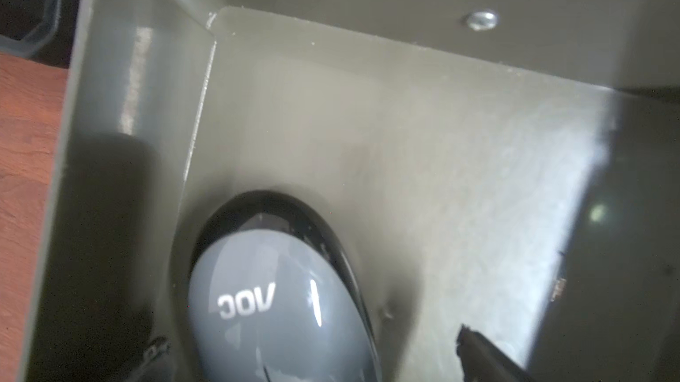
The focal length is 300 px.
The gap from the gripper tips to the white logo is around 0.041 m.
